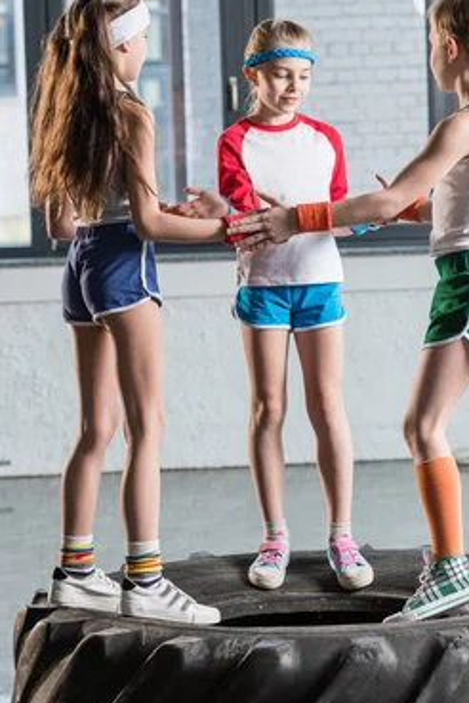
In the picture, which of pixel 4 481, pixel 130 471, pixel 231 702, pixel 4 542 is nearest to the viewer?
pixel 231 702

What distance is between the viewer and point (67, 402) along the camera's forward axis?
756cm

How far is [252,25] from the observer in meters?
7.71

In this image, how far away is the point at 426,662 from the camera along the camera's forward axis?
103 inches

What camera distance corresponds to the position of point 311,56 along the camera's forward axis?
371 cm

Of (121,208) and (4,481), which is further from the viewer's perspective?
(4,481)

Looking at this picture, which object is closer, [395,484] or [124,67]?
[124,67]

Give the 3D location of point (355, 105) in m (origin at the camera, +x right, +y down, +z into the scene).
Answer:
(0.52, -1.06, 7.69)

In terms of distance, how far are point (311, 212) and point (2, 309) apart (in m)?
4.54

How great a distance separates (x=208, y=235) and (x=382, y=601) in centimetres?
79

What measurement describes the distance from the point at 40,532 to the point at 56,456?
1.52 meters

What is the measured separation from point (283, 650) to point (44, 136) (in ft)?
3.63

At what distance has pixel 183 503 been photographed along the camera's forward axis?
6613 millimetres

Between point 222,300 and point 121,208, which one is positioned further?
point 222,300

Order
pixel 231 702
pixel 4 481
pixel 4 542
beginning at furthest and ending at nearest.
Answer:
pixel 4 481 > pixel 4 542 > pixel 231 702

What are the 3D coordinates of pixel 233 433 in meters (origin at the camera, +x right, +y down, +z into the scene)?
(0.00, 0.35, 7.57)

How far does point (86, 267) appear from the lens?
3184mm

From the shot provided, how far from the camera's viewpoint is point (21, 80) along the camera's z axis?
25.3ft

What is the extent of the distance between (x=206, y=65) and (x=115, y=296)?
186 inches

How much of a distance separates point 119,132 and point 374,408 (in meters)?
4.59

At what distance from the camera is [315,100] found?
303 inches

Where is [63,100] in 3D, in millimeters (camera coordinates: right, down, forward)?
(-302, -446, 3174)

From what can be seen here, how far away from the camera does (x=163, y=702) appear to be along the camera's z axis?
262 centimetres
